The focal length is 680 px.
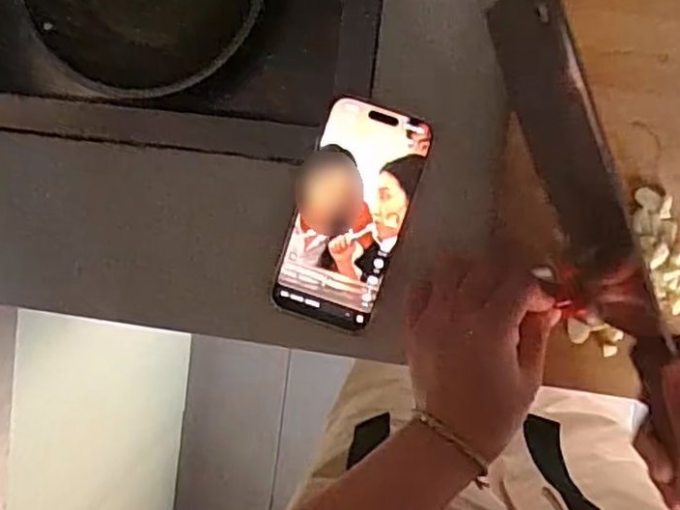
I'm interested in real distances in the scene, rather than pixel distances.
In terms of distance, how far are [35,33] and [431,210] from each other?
1.347ft

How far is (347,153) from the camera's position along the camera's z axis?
0.444 metres

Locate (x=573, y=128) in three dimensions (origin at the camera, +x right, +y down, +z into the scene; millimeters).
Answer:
(142, -77, 415)

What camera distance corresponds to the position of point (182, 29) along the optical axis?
0.679 m

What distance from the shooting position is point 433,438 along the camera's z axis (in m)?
0.393

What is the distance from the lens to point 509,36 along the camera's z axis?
0.406 metres

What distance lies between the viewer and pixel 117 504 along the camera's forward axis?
1.011 m

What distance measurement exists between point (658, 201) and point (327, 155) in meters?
0.208

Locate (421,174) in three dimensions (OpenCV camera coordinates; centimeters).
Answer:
(5.4, -5.3, 44.8)

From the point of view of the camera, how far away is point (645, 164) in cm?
42.3

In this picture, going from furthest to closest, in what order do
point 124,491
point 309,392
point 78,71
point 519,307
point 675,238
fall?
point 309,392
point 124,491
point 78,71
point 675,238
point 519,307

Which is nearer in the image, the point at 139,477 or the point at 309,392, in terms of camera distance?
the point at 139,477

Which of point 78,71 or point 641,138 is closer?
point 641,138

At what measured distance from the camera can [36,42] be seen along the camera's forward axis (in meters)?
0.607

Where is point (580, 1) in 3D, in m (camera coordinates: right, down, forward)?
(0.146, -0.155, 0.417)

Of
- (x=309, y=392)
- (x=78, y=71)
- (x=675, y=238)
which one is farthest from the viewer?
(x=309, y=392)

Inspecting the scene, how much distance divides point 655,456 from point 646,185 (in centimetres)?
16.5

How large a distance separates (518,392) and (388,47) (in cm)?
23.7

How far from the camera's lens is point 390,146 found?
44.3 centimetres

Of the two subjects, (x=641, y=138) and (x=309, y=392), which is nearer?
(x=641, y=138)

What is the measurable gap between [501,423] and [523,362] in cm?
3.7

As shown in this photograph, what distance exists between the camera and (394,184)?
1.465 feet

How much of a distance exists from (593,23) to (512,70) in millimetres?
60
